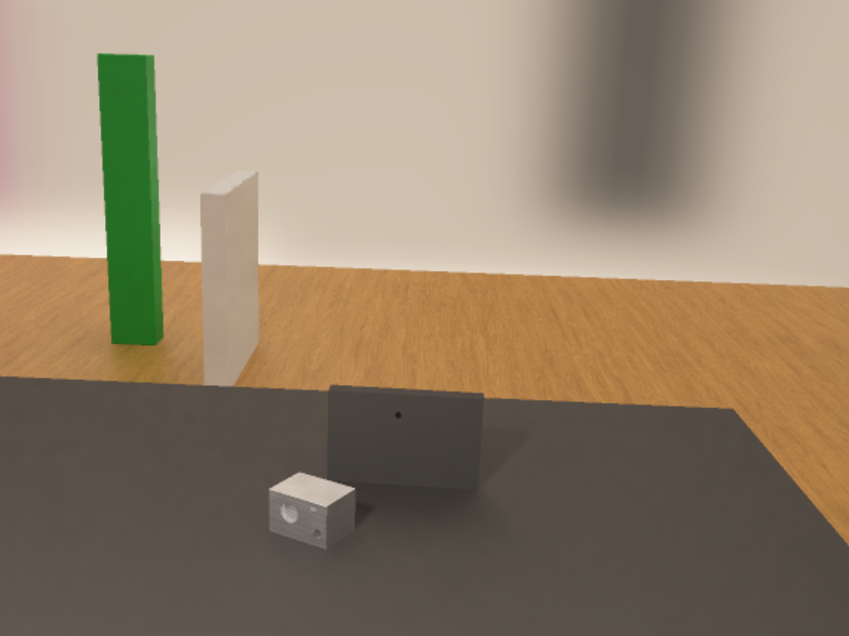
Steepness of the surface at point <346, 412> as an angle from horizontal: 90 degrees
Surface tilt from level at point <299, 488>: 1 degree
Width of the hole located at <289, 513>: 2 cm
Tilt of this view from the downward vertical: 75 degrees
